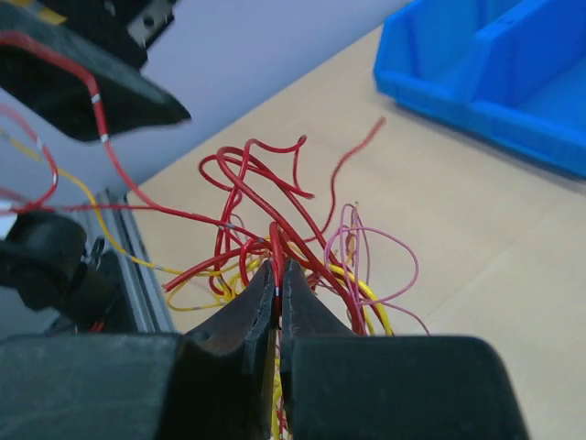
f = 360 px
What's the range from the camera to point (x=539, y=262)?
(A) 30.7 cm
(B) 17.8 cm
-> (A)
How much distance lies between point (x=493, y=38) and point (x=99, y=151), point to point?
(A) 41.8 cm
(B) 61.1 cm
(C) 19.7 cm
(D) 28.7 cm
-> (B)
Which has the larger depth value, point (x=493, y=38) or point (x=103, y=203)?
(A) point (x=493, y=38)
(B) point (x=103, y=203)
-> (B)
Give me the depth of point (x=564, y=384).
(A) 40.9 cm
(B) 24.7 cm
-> (B)
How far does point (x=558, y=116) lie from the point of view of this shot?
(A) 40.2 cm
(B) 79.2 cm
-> (A)
